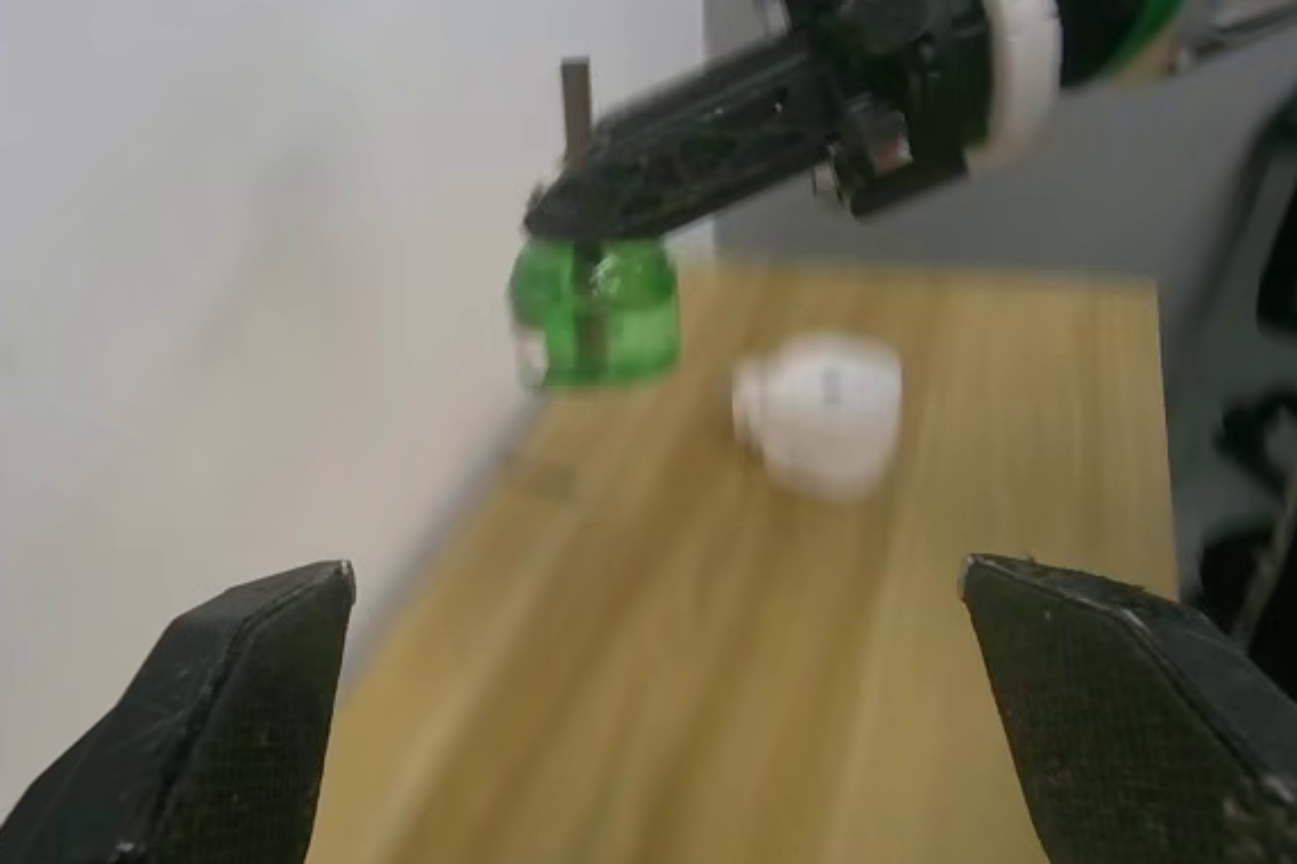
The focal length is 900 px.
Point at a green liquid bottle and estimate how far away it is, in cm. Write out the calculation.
Location: (595, 307)
Endpoints: (513, 314), (676, 314)
Apparent size = 676 - 513 = 163 px
Actual size ≈ 4.1 cm
Depth = focal length × actual size / apparent size = 900 × 4.1 / 163 = 22.6 cm
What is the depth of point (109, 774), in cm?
6.2
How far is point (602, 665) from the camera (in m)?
0.356
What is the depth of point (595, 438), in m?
0.464
